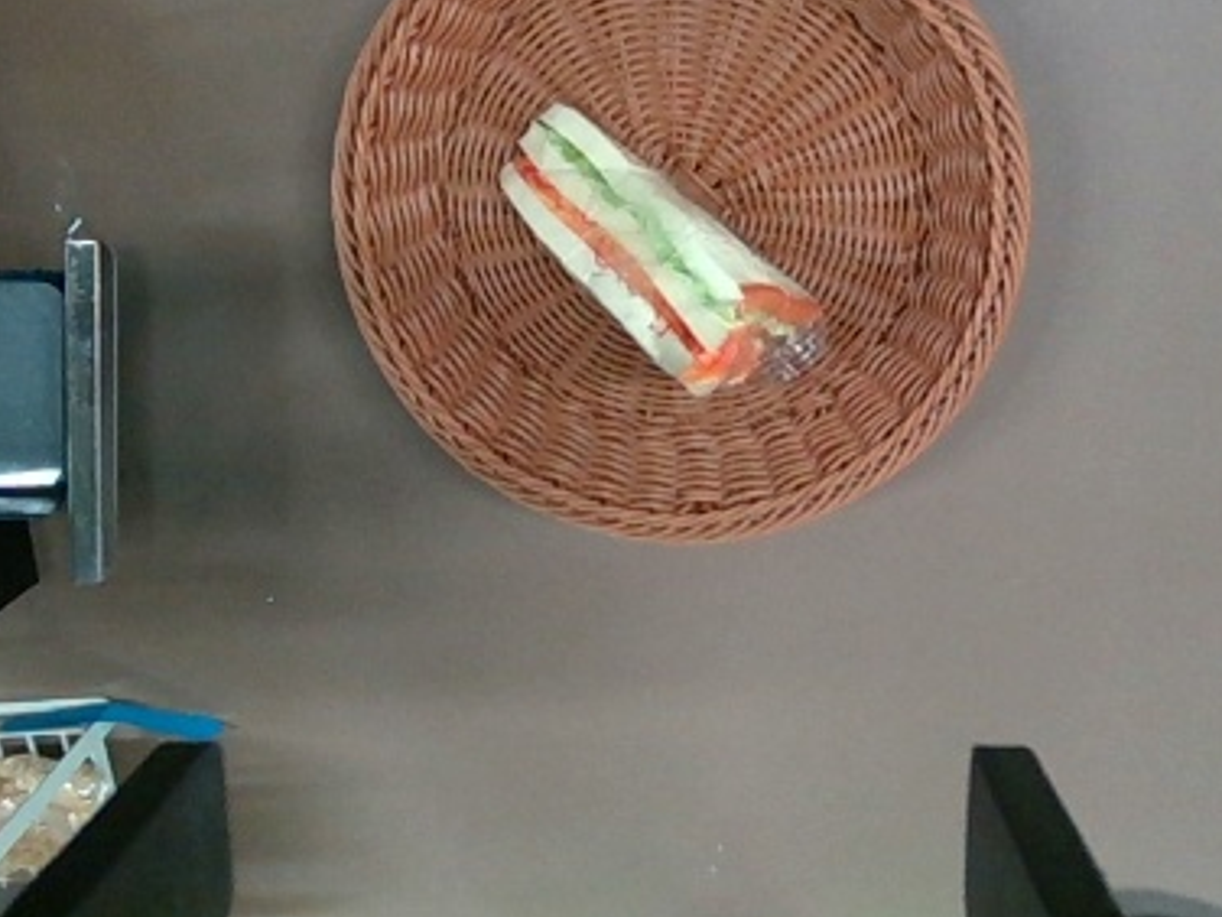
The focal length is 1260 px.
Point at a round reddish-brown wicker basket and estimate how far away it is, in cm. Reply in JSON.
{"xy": [901, 21], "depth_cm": 51.8}
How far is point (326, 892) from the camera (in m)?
0.708
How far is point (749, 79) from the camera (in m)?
0.550
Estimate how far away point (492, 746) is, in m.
0.674
